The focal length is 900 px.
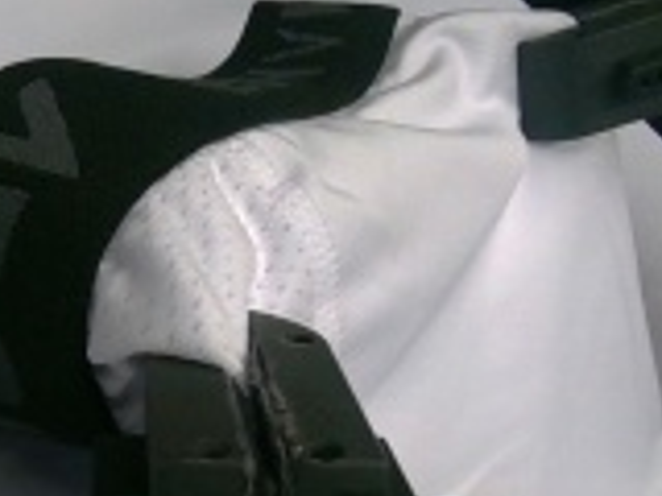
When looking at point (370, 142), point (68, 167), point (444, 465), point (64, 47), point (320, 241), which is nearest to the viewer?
point (68, 167)

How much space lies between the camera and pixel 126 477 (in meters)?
0.085

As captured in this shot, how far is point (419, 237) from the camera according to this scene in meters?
0.176

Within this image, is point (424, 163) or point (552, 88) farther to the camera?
point (552, 88)

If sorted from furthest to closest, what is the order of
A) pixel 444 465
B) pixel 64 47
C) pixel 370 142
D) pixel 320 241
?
pixel 64 47, pixel 444 465, pixel 370 142, pixel 320 241

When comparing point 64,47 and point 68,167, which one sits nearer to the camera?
point 68,167

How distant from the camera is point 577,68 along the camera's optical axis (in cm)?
21.2

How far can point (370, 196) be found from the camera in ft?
0.541

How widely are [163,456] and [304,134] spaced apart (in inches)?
3.44

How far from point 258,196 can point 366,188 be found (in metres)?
0.036

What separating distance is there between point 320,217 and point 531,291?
0.087 meters

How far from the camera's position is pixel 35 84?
0.119 m

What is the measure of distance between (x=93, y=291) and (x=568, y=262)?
0.144 metres

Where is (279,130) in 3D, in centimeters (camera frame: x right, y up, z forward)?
(-0.9, 1.9, 15.3)

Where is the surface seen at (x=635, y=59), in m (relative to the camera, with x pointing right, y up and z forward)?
(0.064, 0.040, 0.215)

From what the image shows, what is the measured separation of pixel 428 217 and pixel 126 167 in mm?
78

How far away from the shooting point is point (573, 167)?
228 millimetres

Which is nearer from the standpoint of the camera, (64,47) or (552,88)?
(552,88)

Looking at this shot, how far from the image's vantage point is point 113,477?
0.085 meters

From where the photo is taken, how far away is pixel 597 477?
0.802 feet

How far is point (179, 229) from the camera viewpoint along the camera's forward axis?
0.114 m

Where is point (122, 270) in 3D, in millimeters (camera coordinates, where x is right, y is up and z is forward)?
(-26, -3, 110)

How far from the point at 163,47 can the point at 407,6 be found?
5.41 inches
